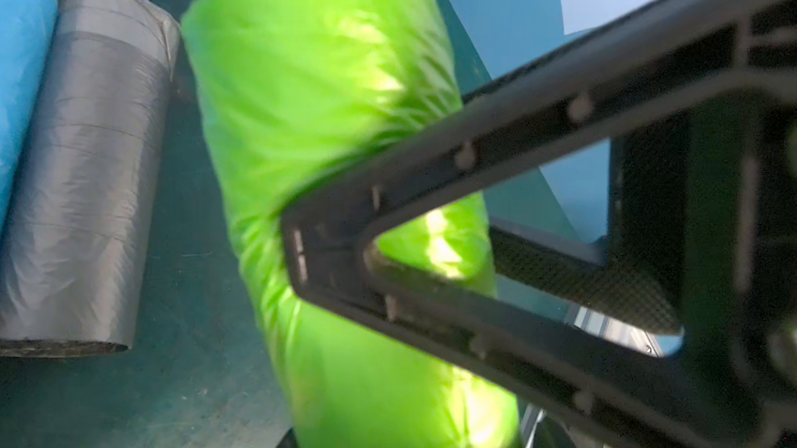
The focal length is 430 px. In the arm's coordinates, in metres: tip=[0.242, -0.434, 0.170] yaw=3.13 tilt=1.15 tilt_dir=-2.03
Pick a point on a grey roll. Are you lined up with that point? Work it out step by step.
Grey roll: at (70, 260)
Going straight down, the gripper lands at: (180, 429)
Offset right in the image ≈ -0.062 m
Offset up in the image ≈ 0.050 m
Image right, in the arm's axes = (cos(yaw), sin(yaw)) = (cos(3.13), sin(3.13)) = (-1.000, 0.012)
Image up, in the arm's axes = (-sin(yaw), cos(yaw)) = (-0.012, -1.000)
Move = offset right * image right + offset up * image up = -0.062 * (-1.000, 0.012) + 0.050 * (-0.012, -1.000) = (0.061, -0.051) m
New position = tip + move = (0.242, -0.434) + (0.061, -0.051) = (0.303, -0.485) m
Length of the move = sqrt(0.061^2 + (-0.051)^2) = 0.080 m
Lined up (within 0.02 m)? 0.080 >= 0.02, so no
